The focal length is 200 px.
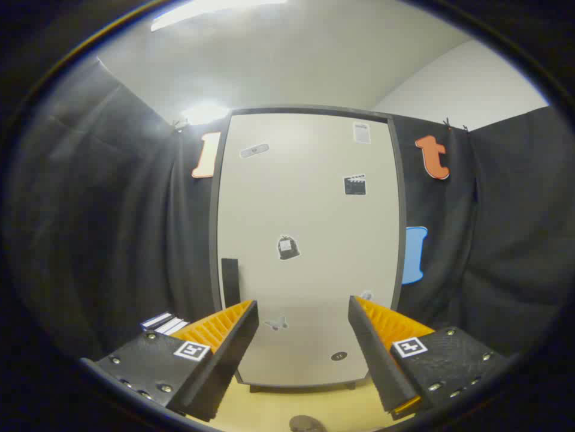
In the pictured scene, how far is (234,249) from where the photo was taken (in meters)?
0.35

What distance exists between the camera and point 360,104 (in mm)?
1952

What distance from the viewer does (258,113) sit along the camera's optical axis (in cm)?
37.8

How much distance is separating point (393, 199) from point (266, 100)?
224.8 cm

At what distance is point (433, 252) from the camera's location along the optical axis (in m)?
0.76

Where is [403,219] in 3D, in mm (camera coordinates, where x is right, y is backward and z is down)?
(231, -343, 5)

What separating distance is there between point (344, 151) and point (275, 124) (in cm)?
15.7

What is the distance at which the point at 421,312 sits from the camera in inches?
29.18

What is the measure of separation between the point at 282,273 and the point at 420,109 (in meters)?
1.71

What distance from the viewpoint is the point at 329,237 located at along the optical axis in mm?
347

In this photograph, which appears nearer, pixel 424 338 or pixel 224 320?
pixel 424 338

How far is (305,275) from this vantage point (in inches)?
13.52

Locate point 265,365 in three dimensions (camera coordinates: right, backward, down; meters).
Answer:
(-0.063, -0.331, 0.400)

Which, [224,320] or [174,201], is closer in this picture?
[224,320]

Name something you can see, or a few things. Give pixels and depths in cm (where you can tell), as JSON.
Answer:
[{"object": "tall shoe cabinet", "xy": [308, 204], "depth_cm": 35.3}, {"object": "dark vertical handle", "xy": [230, 282], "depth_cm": 32.4}, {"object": "yellowish floor", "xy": [287, 408]}]

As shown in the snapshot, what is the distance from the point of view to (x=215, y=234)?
0.36m

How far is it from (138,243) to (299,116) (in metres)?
0.94

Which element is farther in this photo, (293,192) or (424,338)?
(293,192)
